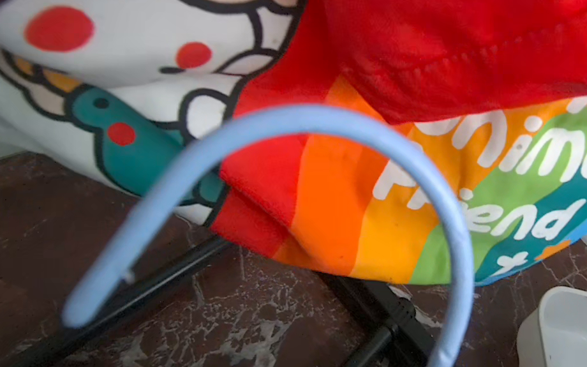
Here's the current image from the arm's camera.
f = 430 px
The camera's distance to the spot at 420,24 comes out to 93 mm.
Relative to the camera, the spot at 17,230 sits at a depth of 438 mm.
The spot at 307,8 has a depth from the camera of 120 mm.
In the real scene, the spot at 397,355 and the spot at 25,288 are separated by 311 mm, point to point.
